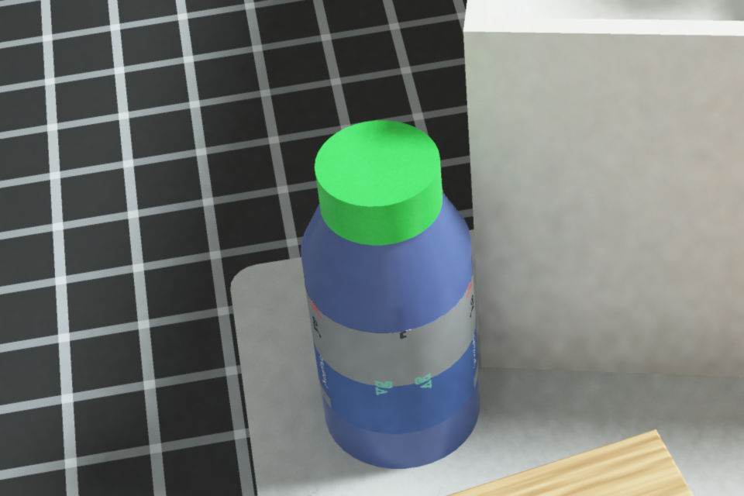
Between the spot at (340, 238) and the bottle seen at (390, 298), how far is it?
1.9 cm

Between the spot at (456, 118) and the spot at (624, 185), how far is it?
13.8 cm

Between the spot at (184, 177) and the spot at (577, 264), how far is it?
15.2 cm

